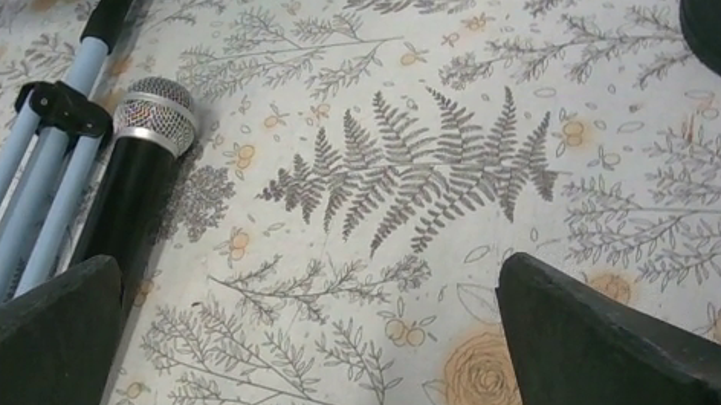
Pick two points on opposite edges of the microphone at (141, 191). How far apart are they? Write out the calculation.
True size ~ 3.7 cm
Opposite edges: (104, 177), (167, 201)
Size in the image = sqrt((167 - 104)**2 + (201 - 177)**2) = 67 px
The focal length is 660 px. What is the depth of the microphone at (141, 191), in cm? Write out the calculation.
Depth = focal length * true size / size in the image = 660 * 3.7 / 67 = 36.4 cm
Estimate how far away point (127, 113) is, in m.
0.381
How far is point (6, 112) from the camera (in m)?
0.534
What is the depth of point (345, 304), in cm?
31.1
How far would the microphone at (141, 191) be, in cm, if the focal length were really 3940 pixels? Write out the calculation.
Depth = focal length * true size / size in the image = 3940 * 3.7 / 67 = 217.6 cm
